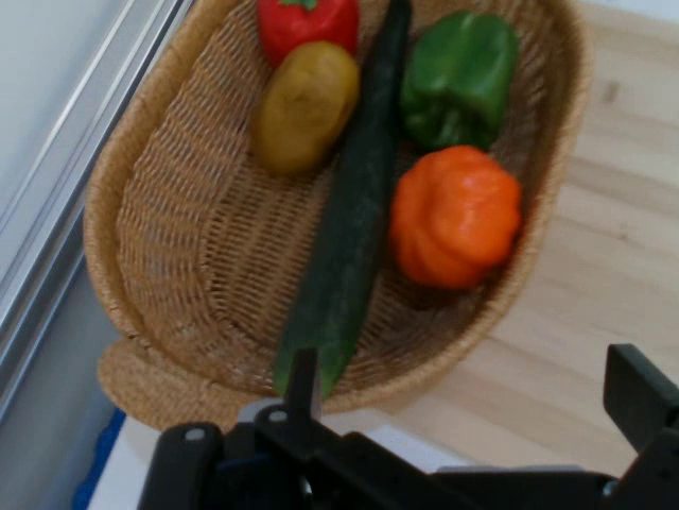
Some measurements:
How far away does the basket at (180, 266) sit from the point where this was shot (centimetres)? 42.7 cm
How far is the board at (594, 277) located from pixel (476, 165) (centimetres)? 11.0 cm
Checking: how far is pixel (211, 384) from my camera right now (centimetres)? 30.2 cm
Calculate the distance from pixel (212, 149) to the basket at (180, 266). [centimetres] 9.0 cm
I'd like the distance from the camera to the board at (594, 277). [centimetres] 39.6 cm
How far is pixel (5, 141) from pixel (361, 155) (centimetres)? 31.7 cm
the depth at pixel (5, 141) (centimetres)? 53.1 cm
